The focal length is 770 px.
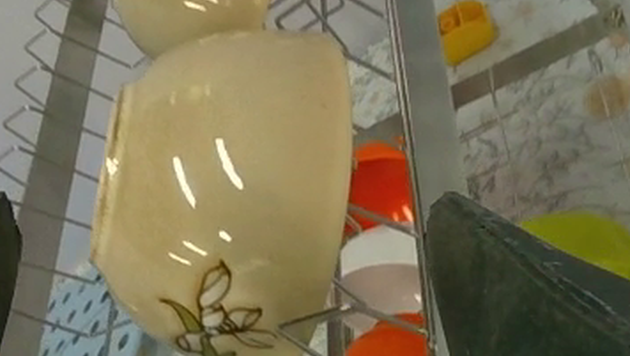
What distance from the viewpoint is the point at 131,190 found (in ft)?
0.699

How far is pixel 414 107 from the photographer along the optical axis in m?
0.246

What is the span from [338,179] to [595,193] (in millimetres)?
450

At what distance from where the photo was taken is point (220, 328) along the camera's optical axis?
0.706 feet

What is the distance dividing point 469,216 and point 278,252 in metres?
0.081

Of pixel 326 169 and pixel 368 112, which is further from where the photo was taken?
pixel 368 112

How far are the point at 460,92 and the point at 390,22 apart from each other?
1.346 ft

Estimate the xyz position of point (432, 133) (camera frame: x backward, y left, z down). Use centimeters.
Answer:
(-24.6, -3.6, -1.4)

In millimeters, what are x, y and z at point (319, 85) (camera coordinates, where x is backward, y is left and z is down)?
(-217, -1, -26)

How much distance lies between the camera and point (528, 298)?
0.106m

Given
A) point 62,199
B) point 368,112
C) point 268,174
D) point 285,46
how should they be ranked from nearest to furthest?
point 268,174 → point 285,46 → point 62,199 → point 368,112

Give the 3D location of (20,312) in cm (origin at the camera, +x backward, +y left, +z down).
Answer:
(-36.3, 14.3, 6.5)

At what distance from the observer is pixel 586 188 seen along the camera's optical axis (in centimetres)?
61.6

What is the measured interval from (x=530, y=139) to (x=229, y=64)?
49.0 centimetres

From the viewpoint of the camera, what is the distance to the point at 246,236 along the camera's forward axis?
204 millimetres

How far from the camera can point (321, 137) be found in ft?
0.686

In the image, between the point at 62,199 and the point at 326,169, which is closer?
the point at 326,169

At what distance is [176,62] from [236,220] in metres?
0.057

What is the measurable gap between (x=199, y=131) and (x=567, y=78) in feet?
1.715

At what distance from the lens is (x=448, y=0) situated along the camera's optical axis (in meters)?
0.809

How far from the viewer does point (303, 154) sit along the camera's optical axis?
0.679ft

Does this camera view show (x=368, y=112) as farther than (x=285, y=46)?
Yes

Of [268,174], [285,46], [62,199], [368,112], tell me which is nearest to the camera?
[268,174]
